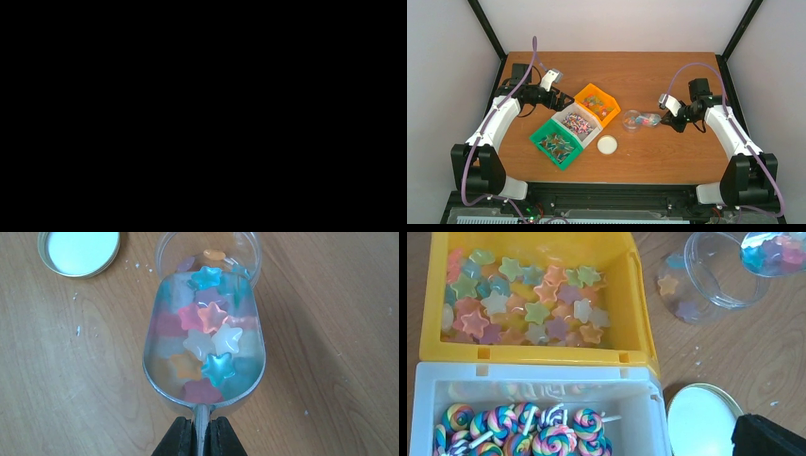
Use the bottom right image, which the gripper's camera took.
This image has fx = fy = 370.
Prompt: How far must the end effector move forward until its tips are level with the candies at <526, 309>? Give it in mm. No need to be exact. Answer in a sentence.
Response: The axial distance from the jaws to the candies at <526, 309> is 206 mm.

Prompt: The gripper must shift which way to line up with the candies at <526, 309>, left or right? Answer in a sentence.
Response: To reach the candies at <526, 309>, the hand has to go left.

